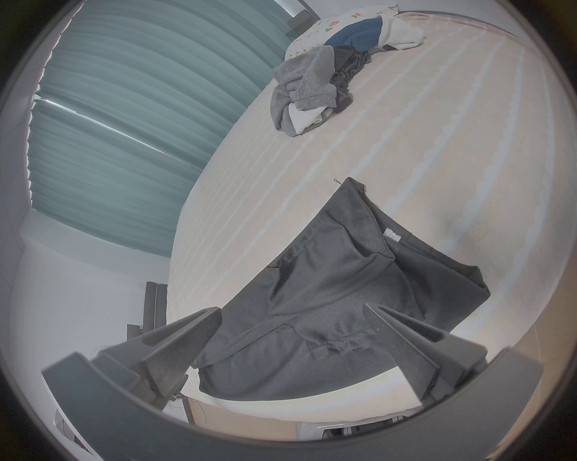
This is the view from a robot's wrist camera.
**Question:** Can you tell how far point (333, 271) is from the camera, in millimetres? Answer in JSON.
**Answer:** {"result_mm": 184}

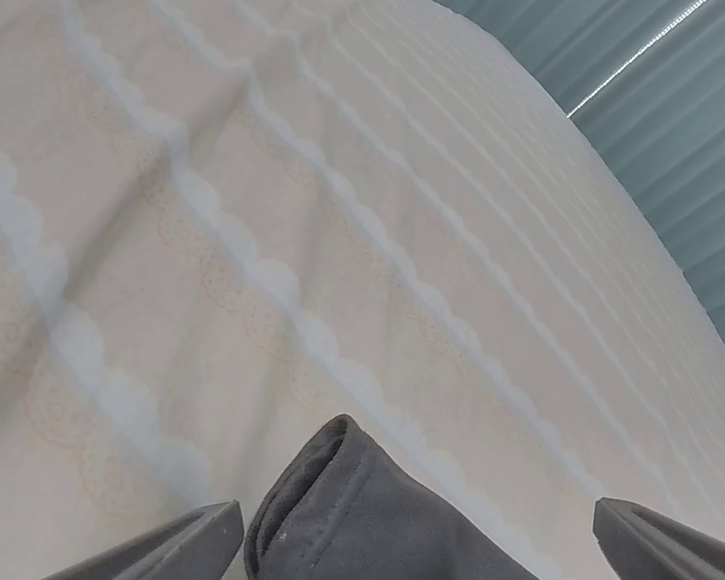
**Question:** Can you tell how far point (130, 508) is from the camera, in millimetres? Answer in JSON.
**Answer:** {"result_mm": 98}

